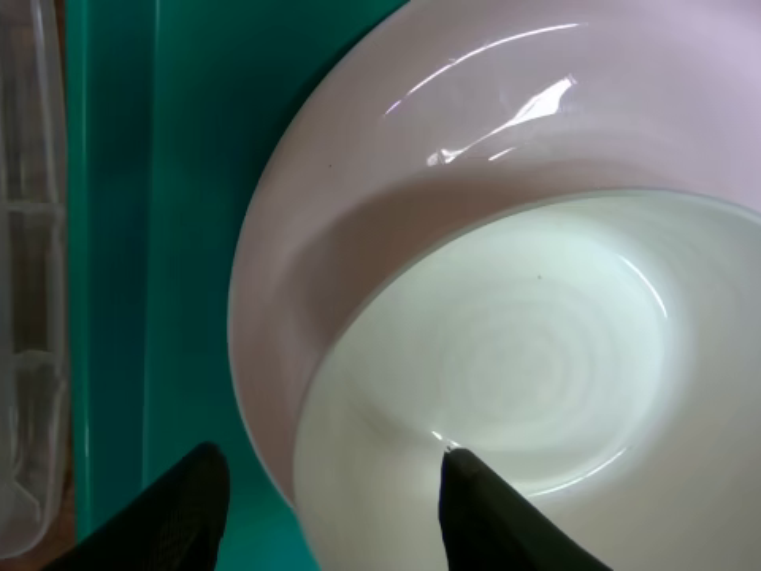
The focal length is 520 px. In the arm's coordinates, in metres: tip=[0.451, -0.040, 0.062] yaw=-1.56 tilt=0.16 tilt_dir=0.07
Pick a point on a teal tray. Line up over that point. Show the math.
Teal tray: at (195, 73)
Going straight down, the gripper lands at: (334, 363)
Offset right in the picture ~ -0.035 m
Offset up in the picture ~ 0.073 m
Picture right, in the arm's axes = (cos(yaw), sin(yaw)) = (cos(-1.56), sin(-1.56)) = (0.011, -1.000)
Picture up, in the arm's axes = (-sin(yaw), cos(yaw)) = (1.000, 0.011)
Move = offset right * picture right + offset up * picture up = -0.035 * (0.011, -1.000) + 0.073 * (1.000, 0.011) = (0.073, 0.036) m
Target = tip + move = (0.451, -0.040) + (0.073, 0.036) = (0.524, -0.004) m
Length of the move = sqrt(0.073**2 + 0.036**2) = 0.081 m
Lined up before moving (within 0.02 m)? 0.081 >= 0.02, so no
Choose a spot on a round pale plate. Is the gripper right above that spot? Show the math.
Round pale plate: at (501, 103)
Going straight down, the gripper lands at: (334, 363)
Offset right in the picture ~ 0.040 m
Offset up in the picture ~ 0.066 m
Picture right, in the arm's axes = (cos(yaw), sin(yaw)) = (cos(-1.56), sin(-1.56)) = (0.011, -1.000)
Picture up, in the arm's axes = (-sin(yaw), cos(yaw)) = (1.000, 0.011)
Move = offset right * picture right + offset up * picture up = 0.040 * (0.011, -1.000) + 0.066 * (1.000, 0.011) = (0.066, -0.039) m
Target = tip + move = (0.451, -0.040) + (0.066, -0.039) = (0.517, -0.079) m
Length of the move = sqrt(0.066**2 + (-0.039)**2) = 0.077 m
Lined up (within 0.02 m)? 0.077 >= 0.02, so no
